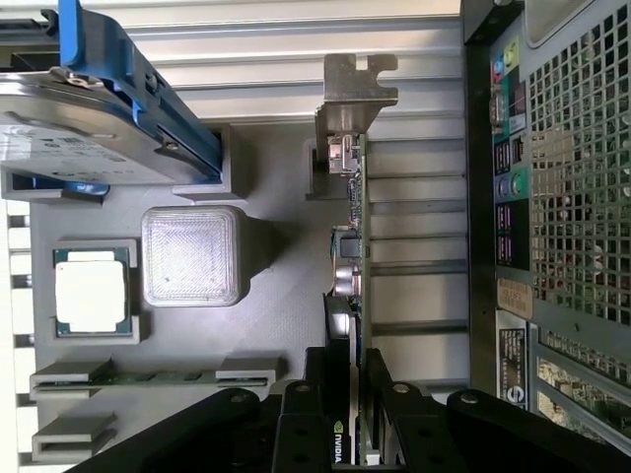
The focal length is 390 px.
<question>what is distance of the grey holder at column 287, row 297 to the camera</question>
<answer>Approx. 0.250 meters</answer>
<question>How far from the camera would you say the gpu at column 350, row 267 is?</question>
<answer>Approx. 0.163 meters</answer>
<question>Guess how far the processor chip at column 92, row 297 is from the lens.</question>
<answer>Approx. 0.234 meters</answer>
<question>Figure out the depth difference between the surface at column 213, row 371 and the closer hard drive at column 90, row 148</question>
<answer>Approx. 0.094 meters</answer>
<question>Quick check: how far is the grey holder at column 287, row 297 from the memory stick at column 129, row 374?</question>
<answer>Approx. 0.111 meters</answer>
